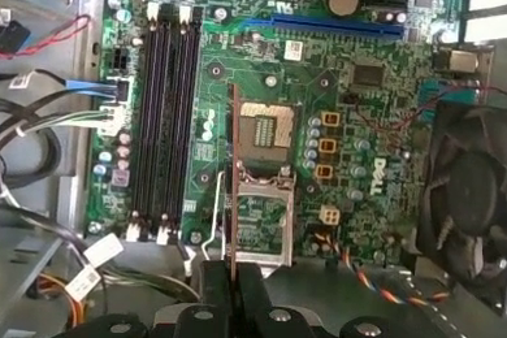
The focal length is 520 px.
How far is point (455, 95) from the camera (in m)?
0.344
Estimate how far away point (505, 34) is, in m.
0.304
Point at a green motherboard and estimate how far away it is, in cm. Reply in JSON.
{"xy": [315, 7], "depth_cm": 34.9}
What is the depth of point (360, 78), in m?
0.352
